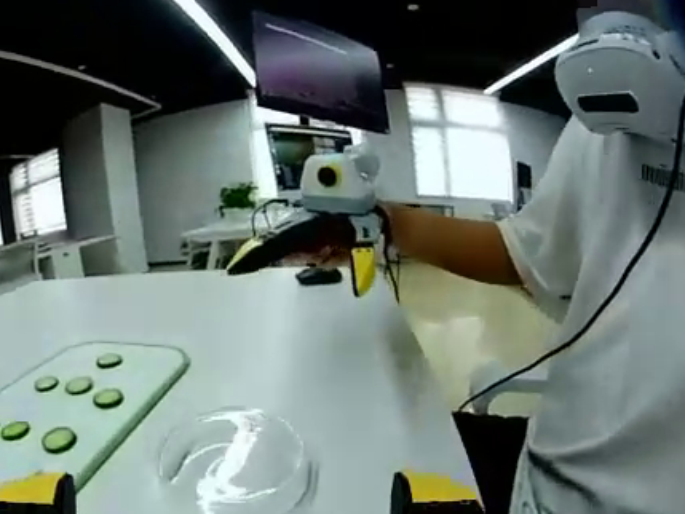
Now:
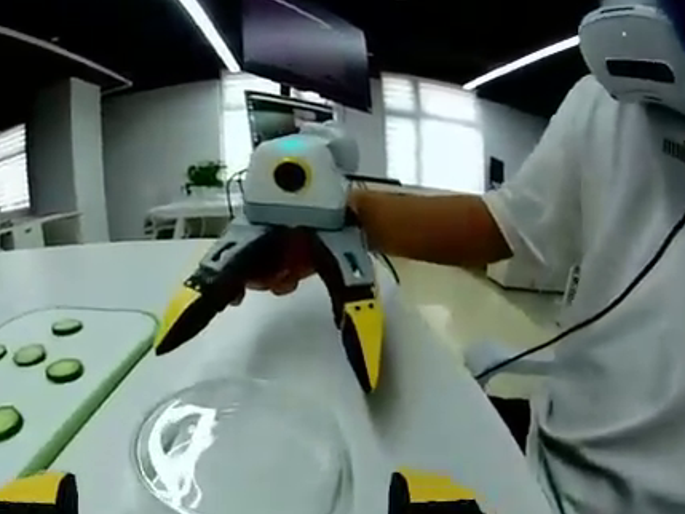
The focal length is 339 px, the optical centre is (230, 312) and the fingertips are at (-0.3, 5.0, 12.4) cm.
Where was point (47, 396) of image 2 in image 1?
[94, 419]
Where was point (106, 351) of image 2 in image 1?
[142, 383]
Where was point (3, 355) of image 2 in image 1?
[56, 385]
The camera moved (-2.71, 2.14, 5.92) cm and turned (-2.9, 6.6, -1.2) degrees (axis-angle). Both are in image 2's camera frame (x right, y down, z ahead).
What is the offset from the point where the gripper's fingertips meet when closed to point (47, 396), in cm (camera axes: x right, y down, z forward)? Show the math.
Match in image 1: (94, 419)
Lens distortion: too large to triangulate
Depth ≈ 20.6 cm
Right of the camera ≈ -12.8 cm
Down from the camera ≈ 5.9 cm
Offset = (right, down, depth) - fingertips = (-12.8, 5.9, 20.6) - (-0.3, 5.0, 12.4) = (-12.5, 0.9, 8.2) cm
Is that point where the fingertips would close? no
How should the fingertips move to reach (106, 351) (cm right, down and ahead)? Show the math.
Match in image 1: (142, 383)
Lens distortion: too large to triangulate
Depth ≈ 26.9 cm
Right of the camera ≈ -10.4 cm
Down from the camera ≈ 3.3 cm
Offset = (right, down, depth) - fingertips = (-10.4, 3.3, 26.9) - (-0.3, 5.0, 12.4) = (-10.1, -1.7, 14.5) cm
Is that point where the fingertips would close? no
